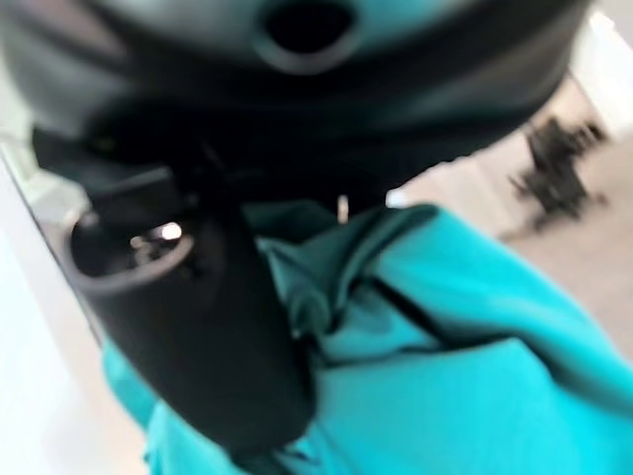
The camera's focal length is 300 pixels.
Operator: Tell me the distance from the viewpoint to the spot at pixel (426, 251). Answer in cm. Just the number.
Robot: 7.0
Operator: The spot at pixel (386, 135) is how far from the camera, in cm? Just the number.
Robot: 5.7
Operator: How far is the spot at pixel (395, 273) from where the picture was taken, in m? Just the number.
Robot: 0.068
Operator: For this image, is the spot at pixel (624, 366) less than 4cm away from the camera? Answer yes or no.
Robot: No.
